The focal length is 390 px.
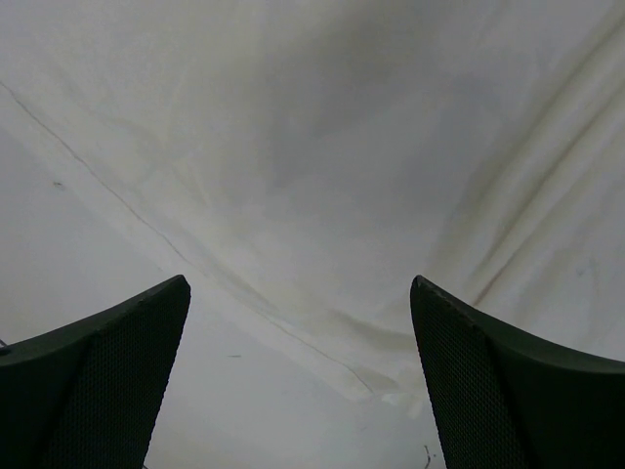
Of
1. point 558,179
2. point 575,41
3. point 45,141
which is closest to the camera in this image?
point 575,41

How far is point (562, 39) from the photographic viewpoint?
176mm

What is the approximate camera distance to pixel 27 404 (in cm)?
6.6

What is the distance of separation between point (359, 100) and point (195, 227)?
0.419 ft

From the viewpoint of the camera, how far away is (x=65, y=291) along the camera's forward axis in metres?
0.285

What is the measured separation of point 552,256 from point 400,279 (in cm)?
9.0

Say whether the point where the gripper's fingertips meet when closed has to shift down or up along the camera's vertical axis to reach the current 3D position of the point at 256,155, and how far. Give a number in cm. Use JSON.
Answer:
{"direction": "up", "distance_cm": 6.4}

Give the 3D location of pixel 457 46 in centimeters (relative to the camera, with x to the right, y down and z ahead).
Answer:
(6.9, -9.2, 18.2)

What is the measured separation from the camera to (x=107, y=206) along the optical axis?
0.246 metres

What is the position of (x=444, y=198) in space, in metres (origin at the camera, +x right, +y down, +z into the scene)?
(0.076, -0.022, 0.219)

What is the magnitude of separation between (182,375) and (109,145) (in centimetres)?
19.1

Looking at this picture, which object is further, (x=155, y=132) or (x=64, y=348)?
(x=155, y=132)

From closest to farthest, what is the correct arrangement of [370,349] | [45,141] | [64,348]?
[64,348], [45,141], [370,349]

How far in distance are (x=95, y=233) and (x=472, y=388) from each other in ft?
0.826

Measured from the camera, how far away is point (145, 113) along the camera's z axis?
0.215m

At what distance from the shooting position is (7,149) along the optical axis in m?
0.235

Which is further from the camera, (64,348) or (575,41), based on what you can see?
(575,41)

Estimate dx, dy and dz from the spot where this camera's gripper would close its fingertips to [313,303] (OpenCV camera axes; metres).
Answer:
(0.007, 0.028, 0.114)

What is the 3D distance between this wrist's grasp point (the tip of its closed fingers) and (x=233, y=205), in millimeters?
103

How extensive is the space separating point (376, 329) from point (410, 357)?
35mm

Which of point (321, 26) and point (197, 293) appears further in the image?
point (197, 293)

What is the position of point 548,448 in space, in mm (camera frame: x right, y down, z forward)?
(40, 36, 65)

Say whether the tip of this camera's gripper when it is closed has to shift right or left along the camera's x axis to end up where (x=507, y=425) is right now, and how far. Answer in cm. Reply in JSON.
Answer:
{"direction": "right", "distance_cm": 4.4}

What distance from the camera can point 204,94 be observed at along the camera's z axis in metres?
0.206

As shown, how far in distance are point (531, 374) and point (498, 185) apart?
16.8 centimetres

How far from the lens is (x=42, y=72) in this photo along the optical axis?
8.28 inches

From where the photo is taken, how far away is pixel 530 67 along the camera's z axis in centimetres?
18.3
